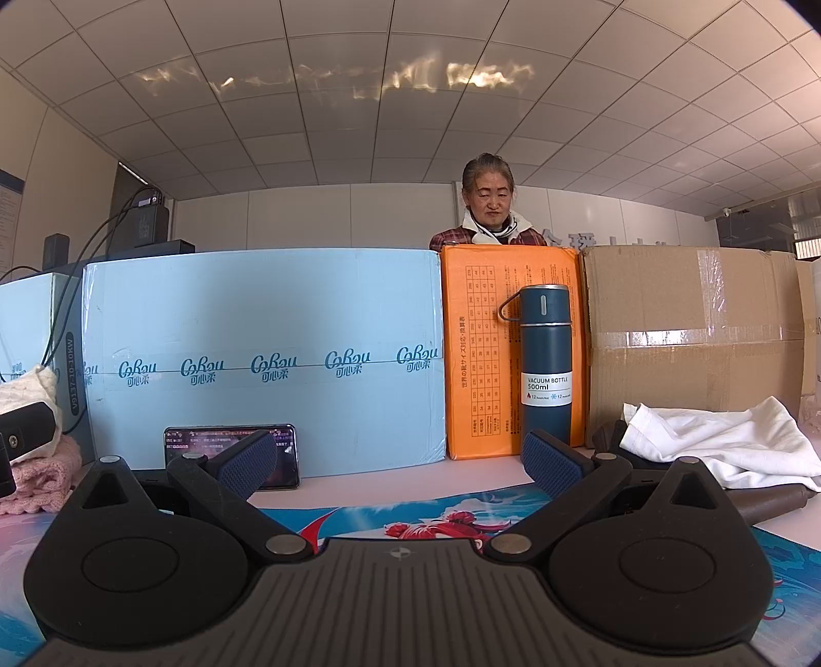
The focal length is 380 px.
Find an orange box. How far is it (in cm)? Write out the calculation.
Position in the image: (508, 354)
Edge pixels: (512, 245), (518, 452)
Size in pixels = √((518 - 512)² + (452 - 245)²) = 207 px
Real size ≈ 28.2 cm
Depth = focal length × real size / size in pixels = 380 × 28.2 / 207 = 51.8 cm
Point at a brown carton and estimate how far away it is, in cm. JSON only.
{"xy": [688, 339], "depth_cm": 42.0}
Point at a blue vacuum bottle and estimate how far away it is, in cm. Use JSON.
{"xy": [545, 370], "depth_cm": 42.9}
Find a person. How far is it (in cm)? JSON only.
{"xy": [488, 211], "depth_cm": 101.5}
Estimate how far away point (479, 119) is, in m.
2.728
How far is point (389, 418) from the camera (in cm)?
46.6
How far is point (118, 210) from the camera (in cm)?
276.5
